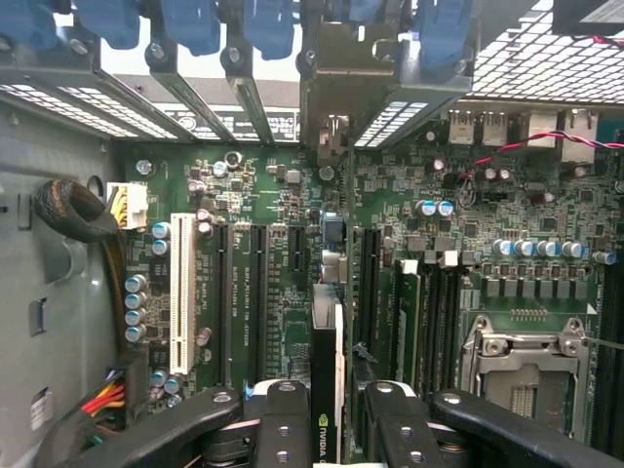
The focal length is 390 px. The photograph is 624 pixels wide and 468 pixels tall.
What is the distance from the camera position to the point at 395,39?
0.099m

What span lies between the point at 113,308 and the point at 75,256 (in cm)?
4.6

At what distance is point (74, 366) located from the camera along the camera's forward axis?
7.08 inches

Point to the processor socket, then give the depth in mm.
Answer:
[526, 360], 219 mm

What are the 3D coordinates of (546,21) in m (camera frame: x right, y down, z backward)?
(0.064, -0.059, -0.103)

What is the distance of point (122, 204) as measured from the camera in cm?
18.6

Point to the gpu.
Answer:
(327,343)

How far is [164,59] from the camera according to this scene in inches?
4.02

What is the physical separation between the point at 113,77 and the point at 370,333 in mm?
172

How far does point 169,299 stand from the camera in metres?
0.215

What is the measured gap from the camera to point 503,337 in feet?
0.717

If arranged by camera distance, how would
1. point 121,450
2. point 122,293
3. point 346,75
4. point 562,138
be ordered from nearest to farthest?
point 121,450, point 346,75, point 562,138, point 122,293

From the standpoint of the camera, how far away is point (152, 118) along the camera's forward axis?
15.8 centimetres

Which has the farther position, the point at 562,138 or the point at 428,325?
the point at 428,325

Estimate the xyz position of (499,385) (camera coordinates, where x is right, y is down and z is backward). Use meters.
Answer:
(0.110, 0.086, -0.221)

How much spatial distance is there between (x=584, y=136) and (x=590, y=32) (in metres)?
0.122

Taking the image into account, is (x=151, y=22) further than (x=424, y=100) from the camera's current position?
No

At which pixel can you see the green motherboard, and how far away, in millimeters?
[274, 205], 214 millimeters

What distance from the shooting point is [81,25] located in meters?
0.097

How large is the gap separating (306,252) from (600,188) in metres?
0.173
